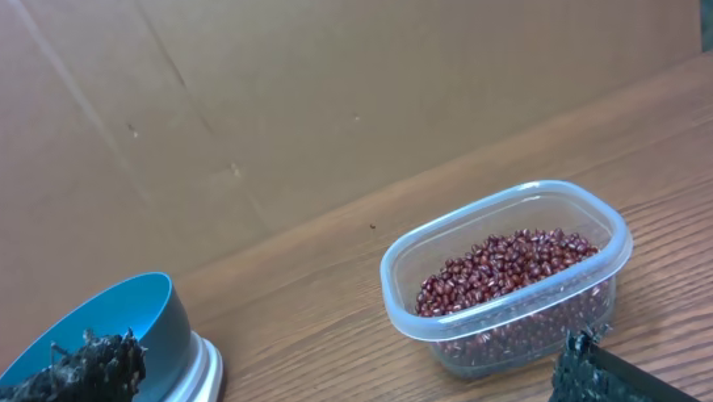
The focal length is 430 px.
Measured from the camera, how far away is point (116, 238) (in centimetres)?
64.7

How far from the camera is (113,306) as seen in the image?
431 mm

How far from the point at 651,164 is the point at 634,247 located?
12.8 cm

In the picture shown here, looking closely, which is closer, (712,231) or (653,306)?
(653,306)

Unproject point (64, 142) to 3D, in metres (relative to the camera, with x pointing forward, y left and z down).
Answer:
(0.589, 0.408, -0.082)

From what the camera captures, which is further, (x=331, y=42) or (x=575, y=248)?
(x=331, y=42)

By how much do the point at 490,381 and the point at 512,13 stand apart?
463 mm

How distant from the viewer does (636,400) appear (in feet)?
0.231

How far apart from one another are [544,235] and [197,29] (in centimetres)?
47.8

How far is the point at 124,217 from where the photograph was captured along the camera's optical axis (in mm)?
635

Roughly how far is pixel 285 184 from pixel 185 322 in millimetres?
278

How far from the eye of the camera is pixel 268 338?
43.3 centimetres

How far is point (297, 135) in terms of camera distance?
1.970ft

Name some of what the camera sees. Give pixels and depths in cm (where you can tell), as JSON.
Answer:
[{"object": "brown cardboard wall", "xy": [264, 86], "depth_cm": 57.3}, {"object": "red-brown beans", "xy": [506, 268], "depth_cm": 30.8}, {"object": "blue bowl", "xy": [156, 312]}, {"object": "white scale", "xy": [202, 386], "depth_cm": 36.9}]

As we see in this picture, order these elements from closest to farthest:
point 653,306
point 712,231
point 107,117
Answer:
point 653,306, point 712,231, point 107,117

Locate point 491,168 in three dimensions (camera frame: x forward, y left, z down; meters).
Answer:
(0.544, -0.172, -0.041)

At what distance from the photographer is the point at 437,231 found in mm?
344

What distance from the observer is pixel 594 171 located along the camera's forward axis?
1.467ft
